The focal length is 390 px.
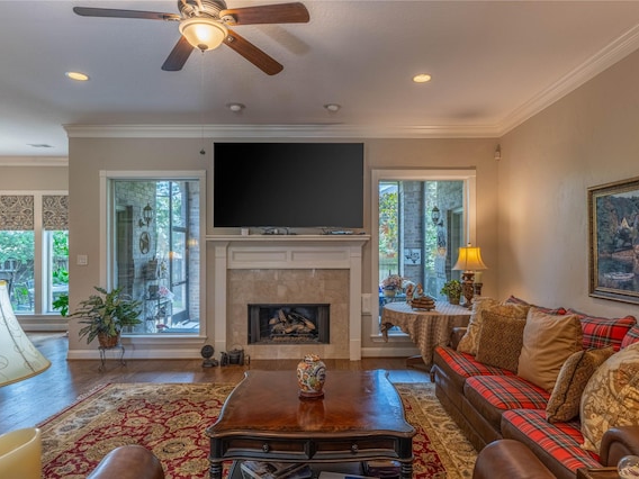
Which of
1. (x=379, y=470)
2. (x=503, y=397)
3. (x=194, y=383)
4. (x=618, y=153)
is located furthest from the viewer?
(x=194, y=383)

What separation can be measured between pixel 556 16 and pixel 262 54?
1777 mm

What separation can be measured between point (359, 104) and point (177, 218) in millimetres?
2570

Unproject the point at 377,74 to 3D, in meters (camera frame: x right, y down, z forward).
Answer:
(0.47, -1.34, 3.13)

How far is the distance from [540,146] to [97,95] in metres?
4.17

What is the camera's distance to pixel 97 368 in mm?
4249

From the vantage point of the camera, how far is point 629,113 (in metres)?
2.51

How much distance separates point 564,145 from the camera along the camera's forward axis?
3.23 metres

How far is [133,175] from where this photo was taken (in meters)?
4.57

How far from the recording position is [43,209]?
20.7 ft

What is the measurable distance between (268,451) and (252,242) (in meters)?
3.00

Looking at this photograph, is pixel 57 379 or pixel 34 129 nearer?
pixel 57 379

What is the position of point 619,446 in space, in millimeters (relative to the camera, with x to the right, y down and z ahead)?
(1106, 765, 1412)

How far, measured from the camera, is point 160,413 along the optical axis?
3.07m

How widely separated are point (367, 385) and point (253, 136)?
326cm

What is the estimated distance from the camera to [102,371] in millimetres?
4142

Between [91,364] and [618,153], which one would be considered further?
[91,364]

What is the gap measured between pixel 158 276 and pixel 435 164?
3.63m

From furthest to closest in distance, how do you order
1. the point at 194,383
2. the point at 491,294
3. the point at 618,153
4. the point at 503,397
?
the point at 491,294 > the point at 194,383 > the point at 618,153 > the point at 503,397

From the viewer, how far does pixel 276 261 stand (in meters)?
4.56

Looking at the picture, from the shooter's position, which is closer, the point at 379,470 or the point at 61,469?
the point at 379,470

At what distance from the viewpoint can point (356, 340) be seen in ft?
14.8

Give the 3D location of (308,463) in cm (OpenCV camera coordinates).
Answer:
(-5, 102, 175)
